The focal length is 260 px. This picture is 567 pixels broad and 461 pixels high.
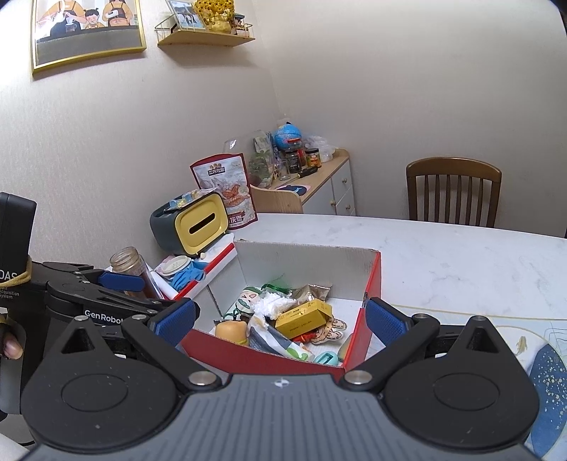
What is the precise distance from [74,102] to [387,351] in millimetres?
771

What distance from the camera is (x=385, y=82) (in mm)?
983

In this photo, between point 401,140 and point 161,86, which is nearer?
point 161,86

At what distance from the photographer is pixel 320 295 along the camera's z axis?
437mm

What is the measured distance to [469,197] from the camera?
0.99 meters

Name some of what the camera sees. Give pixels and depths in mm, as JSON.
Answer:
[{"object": "yellow carton", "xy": [303, 316], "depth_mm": 359}, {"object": "orange squishy toy", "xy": [230, 330], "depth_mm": 345}]

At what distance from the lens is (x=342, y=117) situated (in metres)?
1.14

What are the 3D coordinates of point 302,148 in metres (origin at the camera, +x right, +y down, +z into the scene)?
(0.097, -0.392, 1.134)

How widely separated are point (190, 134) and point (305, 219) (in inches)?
18.81

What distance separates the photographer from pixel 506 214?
1009 mm

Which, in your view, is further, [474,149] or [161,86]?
[474,149]

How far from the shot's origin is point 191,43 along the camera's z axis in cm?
72.5

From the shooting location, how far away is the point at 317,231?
2.242 ft

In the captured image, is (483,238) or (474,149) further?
(474,149)

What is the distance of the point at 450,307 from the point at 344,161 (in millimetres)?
919

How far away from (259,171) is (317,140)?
357 millimetres

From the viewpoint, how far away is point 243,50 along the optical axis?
3.232ft

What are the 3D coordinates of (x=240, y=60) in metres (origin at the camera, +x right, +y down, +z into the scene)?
(-0.179, -0.779, 0.974)
